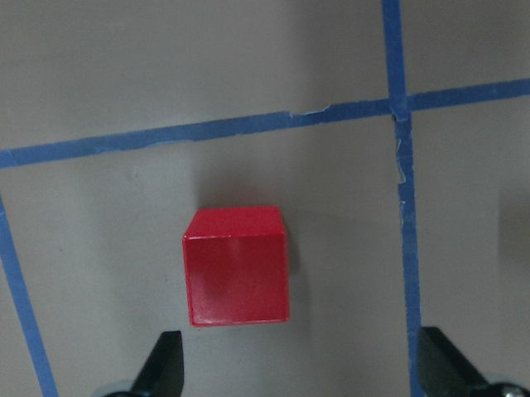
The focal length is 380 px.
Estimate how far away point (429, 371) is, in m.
0.135
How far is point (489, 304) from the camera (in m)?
0.252
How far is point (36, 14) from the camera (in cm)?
20.2
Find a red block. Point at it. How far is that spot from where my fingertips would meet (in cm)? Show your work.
Where the fingertips would meet: at (297, 337), depth ≈ 16.0 cm
Red block: at (234, 246), depth ≈ 18.1 cm
Forward = object depth − fingertip depth = 18.1 − 16.0 = 2.1 cm
Right of the fingertips ≈ -2.8 cm
Down from the fingertips ≈ -3.6 cm
Total distance = √(forward² + right² + down²) = √(2.1² + (-2.8)² + (-3.6)²) = 5.0 cm
